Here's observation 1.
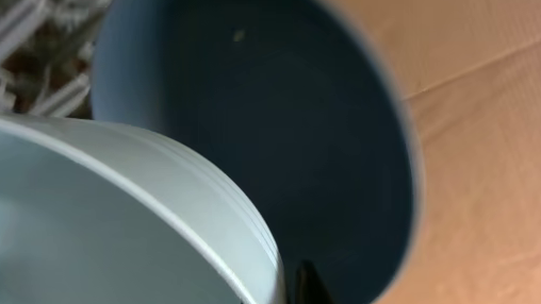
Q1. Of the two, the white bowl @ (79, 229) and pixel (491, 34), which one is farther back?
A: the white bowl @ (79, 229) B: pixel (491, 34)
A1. B

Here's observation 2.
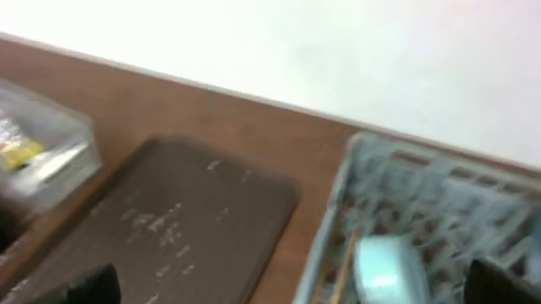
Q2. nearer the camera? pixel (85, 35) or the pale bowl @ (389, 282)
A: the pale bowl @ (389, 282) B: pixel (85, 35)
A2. A

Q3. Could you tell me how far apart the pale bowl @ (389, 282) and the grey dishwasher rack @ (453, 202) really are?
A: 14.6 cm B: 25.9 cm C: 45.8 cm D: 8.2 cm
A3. B

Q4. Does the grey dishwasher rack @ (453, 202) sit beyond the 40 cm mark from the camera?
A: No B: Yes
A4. B

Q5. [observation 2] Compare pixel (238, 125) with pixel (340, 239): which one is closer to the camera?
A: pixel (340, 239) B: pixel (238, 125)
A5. A

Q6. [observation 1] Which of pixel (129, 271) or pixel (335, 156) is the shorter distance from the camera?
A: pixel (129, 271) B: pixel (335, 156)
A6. A

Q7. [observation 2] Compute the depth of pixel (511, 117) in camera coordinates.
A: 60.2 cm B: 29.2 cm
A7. A

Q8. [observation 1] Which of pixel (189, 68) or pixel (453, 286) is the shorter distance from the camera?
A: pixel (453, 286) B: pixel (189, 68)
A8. B

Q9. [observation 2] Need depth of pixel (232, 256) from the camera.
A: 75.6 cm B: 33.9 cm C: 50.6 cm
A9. C

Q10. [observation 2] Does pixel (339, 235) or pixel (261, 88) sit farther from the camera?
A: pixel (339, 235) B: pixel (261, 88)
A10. B

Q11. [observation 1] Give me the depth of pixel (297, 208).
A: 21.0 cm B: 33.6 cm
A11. A

